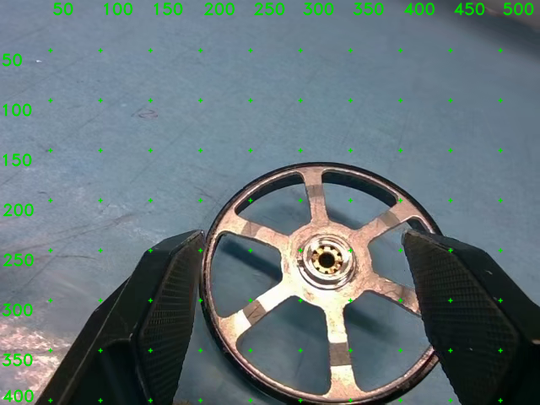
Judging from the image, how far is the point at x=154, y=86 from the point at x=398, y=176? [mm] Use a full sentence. The 3D distance between the point at x=154, y=86 and the point at x=398, y=176 comes to 145 millimetres.
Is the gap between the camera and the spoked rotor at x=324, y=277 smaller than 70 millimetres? no
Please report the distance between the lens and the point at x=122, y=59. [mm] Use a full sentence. The depth of the point at x=122, y=59 is 190 millimetres.
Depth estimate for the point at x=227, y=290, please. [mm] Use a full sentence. Measured from the camera, the point at x=227, y=290 is 125 millimetres away.
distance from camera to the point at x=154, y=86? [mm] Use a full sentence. The estimated depth of the point at x=154, y=86 from the camera is 184 millimetres.
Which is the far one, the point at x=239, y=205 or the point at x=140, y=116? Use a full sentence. Checking the point at x=239, y=205 against the point at x=140, y=116, the farther from the camera turns out to be the point at x=140, y=116.
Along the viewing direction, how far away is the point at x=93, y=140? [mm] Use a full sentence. The distance from the camera to the point at x=93, y=140 is 152 millimetres.
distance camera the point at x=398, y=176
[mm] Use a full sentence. The z-distance from the camera to the point at x=398, y=176 is 188 millimetres.
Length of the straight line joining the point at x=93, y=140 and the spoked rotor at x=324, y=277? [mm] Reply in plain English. Straight-line distance, the point at x=93, y=140 to the spoked rotor at x=324, y=277: 120 millimetres.
